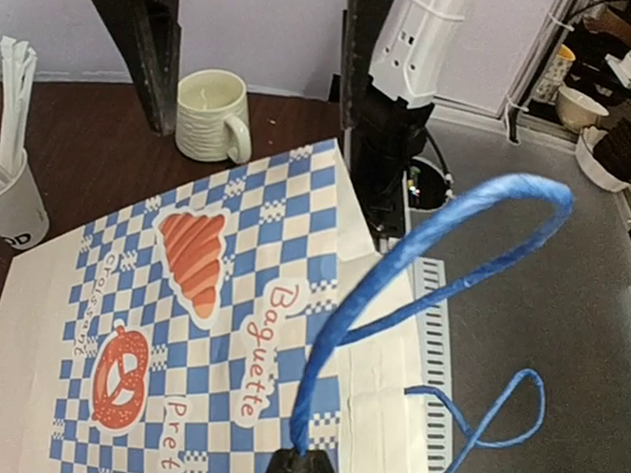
Input: From where this photo was taken, how far away is the spot at pixel (121, 13), in centimetres? Leave out the unit.
Output: 12.5
Input: The spot at pixel (198, 447) vs the spot at pixel (383, 60): is the first one farther from the camera?
Output: No
Input: Compute the norm of the vector from the spot at pixel (383, 60) to the spot at pixel (121, 13). Use centimetres. Leave out the unit.
Output: 32.3
Input: How far is the spot at pixel (229, 177) from me, looking through this camera, in centimetres? Leave out the unit.
Output: 20.8
Input: distance from camera to the spot at pixel (176, 64), in centimetres? Leave out the unit.
Output: 15.9
Input: Range to the spot at pixel (427, 11), in centimetres? Leave out the unit.
Output: 34.3
